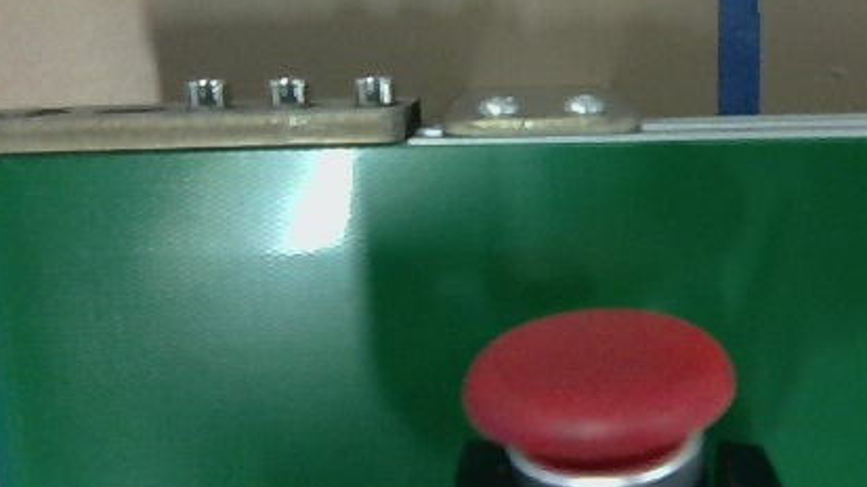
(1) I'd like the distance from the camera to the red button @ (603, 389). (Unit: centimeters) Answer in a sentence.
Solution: Relative to the camera, the red button @ (603, 389) sits at a depth of 14.4cm.
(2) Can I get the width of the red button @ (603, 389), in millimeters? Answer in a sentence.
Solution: The breadth of the red button @ (603, 389) is about 41mm.
